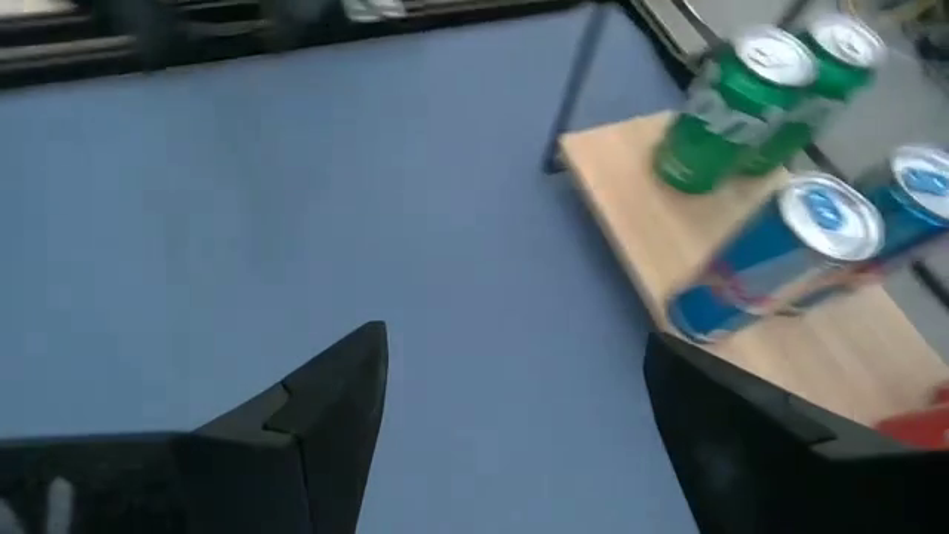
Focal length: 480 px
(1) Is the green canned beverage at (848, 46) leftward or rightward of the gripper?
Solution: Right
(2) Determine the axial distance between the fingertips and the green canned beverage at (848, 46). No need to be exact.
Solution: About 26 centimetres
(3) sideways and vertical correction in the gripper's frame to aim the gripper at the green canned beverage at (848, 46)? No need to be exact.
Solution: Right: 24 centimetres and up: 8 centimetres
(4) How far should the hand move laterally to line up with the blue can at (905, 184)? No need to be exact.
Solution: Right: 21 centimetres
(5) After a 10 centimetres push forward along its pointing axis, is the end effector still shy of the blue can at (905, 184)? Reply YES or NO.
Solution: YES
